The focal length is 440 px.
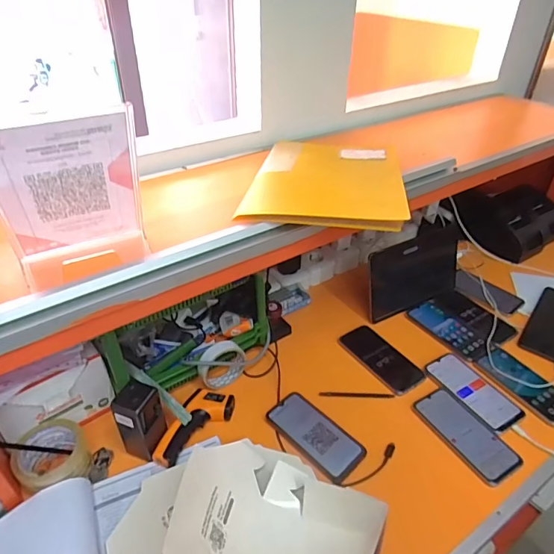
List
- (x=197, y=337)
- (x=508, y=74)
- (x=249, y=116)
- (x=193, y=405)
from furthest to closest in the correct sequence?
(x=508, y=74) > (x=249, y=116) > (x=197, y=337) > (x=193, y=405)

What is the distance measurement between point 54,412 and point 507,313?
907 millimetres

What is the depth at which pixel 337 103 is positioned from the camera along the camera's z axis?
37.70 inches

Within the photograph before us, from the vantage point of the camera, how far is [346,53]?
0.91 m

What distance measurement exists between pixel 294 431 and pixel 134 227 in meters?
0.41

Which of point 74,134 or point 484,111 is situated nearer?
point 74,134

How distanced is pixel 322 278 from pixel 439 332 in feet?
0.97

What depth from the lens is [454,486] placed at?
0.65m

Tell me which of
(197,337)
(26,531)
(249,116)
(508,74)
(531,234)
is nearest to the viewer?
(26,531)

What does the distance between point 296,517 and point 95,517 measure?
0.916ft

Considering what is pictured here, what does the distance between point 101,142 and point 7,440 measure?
0.47 meters

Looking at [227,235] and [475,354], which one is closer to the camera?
[227,235]

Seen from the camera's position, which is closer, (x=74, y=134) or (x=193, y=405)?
(x=74, y=134)

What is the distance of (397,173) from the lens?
2.417 feet

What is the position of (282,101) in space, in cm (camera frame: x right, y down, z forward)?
(1.1, -35.5, 88.5)

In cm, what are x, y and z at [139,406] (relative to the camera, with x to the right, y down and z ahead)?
(-19.7, 18.5, 62.3)

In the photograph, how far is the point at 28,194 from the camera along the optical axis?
19.25 inches

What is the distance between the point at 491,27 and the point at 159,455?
1.42 metres

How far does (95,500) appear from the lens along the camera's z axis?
627 millimetres

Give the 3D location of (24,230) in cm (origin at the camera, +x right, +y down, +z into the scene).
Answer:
(-30.8, -5.7, 53.2)

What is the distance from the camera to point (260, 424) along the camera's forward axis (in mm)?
735

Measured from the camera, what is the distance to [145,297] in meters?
0.55

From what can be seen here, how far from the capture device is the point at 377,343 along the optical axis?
88.4 cm
